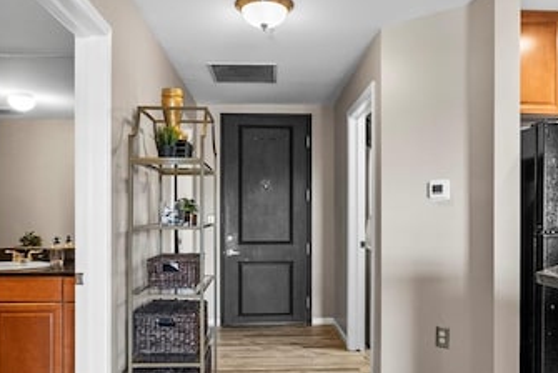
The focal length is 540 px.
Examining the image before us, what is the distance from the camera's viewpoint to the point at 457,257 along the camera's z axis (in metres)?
3.10

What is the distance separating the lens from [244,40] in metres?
3.75

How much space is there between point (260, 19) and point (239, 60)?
1.27 metres

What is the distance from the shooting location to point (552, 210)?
2.58 metres

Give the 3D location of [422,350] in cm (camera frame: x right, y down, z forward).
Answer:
(87, 101, 324)

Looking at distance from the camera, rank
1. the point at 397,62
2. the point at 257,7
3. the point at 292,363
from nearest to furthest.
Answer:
the point at 257,7, the point at 397,62, the point at 292,363

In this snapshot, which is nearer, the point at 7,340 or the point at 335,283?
the point at 7,340

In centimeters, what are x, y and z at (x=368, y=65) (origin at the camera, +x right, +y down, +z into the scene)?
(64, -85, 387)

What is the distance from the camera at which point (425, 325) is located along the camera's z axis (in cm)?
324

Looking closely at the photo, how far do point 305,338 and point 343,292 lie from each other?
0.58m

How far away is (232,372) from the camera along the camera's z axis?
4.03 meters

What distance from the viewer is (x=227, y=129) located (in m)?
5.75

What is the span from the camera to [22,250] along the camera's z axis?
4.79 m

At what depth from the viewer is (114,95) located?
2.59 metres

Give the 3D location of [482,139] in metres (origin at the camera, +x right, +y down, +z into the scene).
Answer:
(1.09, -0.25, 2.92)

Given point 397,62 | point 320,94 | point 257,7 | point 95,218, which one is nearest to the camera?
point 95,218

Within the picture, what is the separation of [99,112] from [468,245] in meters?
2.08

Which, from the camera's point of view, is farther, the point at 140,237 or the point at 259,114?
the point at 259,114

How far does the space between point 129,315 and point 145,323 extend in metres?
0.09

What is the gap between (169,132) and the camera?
286 centimetres

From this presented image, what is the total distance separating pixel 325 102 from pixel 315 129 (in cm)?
31

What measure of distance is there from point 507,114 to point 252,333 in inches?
136

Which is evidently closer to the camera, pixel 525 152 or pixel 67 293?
pixel 525 152
